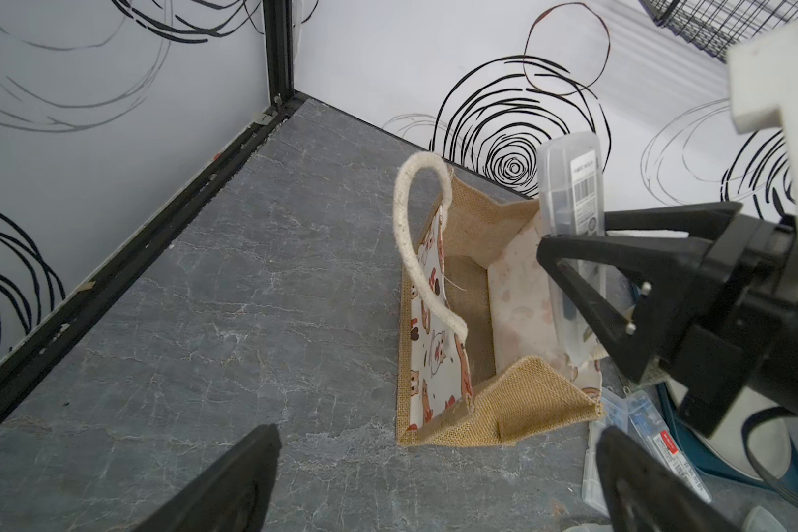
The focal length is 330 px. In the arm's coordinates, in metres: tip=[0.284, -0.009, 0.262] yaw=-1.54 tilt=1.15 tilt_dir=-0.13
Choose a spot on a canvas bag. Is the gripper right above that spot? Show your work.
Canvas bag: at (468, 402)
Going straight down, the gripper lands at: (339, 491)
Offset right in the picture ~ 0.063 m
Offset up in the picture ~ 0.040 m
Picture right, in the arm's axes = (cos(yaw), sin(yaw)) = (cos(-1.54), sin(-1.54)) = (0.031, -1.000)
Picture up, in the arm's axes = (-sin(yaw), cos(yaw)) = (1.000, 0.031)
Move = offset right * picture right + offset up * picture up = 0.063 * (0.031, -1.000) + 0.040 * (1.000, 0.031) = (0.042, -0.062) m
Goal = tip + move = (0.284, -0.009) + (0.042, -0.062) = (0.326, -0.071) m
Distance to move = sqrt(0.042**2 + (-0.062)**2) = 0.075 m
Lined up (within 0.02 m)? 0.075 >= 0.02, so no
